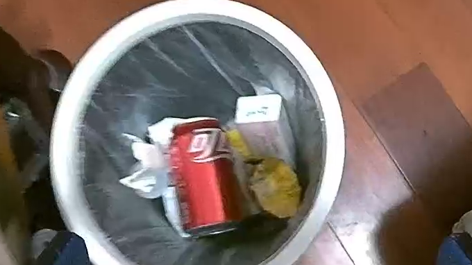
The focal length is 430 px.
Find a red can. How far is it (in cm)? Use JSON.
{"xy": [201, 158], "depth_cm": 40.2}
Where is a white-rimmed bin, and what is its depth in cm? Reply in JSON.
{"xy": [178, 58], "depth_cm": 40.8}
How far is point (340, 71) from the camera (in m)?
0.595
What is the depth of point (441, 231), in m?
0.525
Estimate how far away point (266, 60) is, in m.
0.376
